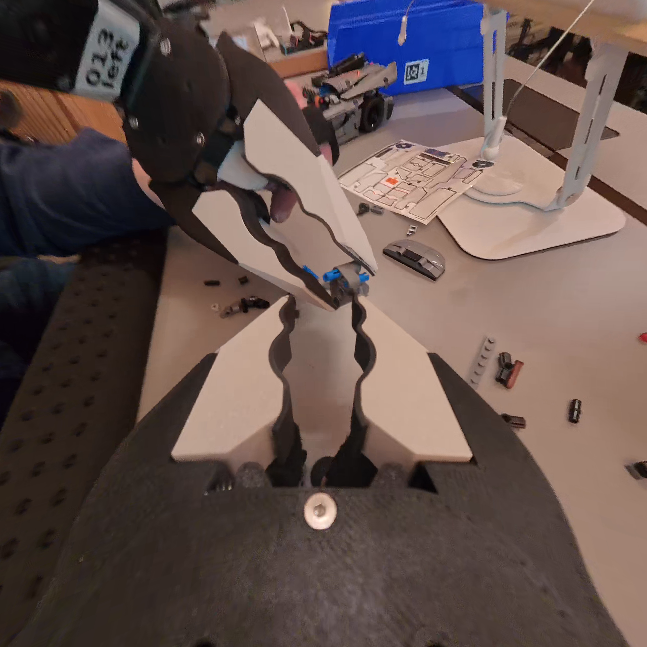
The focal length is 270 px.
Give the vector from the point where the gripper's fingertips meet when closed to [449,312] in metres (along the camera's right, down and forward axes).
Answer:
(0.112, 0.005, 0.091)

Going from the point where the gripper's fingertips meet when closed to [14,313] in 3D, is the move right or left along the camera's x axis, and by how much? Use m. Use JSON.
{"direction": "left", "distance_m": 0.472}

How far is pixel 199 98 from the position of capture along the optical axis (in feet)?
0.452

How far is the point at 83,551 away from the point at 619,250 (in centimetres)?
40.2

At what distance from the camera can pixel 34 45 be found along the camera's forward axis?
0.096m

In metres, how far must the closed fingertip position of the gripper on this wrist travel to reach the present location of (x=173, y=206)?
0.108

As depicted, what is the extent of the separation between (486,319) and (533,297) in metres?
0.050

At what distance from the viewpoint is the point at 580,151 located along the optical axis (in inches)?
9.16

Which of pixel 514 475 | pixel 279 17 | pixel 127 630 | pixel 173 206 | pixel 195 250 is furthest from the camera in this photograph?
pixel 279 17

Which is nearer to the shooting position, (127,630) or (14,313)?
(127,630)

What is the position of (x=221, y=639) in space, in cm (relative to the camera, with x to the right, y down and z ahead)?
(-1.4, 4.3, 3.7)

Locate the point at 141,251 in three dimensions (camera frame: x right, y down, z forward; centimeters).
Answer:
(-21.1, -8.4, 31.5)

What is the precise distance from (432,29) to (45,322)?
779 millimetres

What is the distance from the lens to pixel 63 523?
16.8cm

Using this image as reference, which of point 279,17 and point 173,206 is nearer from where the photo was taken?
point 173,206

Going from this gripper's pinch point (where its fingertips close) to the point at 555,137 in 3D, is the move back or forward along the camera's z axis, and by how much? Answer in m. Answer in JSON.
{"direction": "forward", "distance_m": 0.225}

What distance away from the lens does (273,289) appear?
0.932 ft

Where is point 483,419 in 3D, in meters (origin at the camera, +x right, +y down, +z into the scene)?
(0.042, 0.025, 0.071)

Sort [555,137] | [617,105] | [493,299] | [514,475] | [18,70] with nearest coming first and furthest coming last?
[514,475]
[18,70]
[493,299]
[555,137]
[617,105]

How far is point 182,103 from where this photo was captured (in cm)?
14.1

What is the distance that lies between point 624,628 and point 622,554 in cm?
3.1

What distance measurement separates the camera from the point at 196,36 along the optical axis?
130 mm

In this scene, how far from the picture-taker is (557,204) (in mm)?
279

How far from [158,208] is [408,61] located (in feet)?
1.649

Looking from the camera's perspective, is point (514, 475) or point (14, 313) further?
point (14, 313)

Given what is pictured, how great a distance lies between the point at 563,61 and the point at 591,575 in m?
2.811

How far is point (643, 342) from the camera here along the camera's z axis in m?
0.208
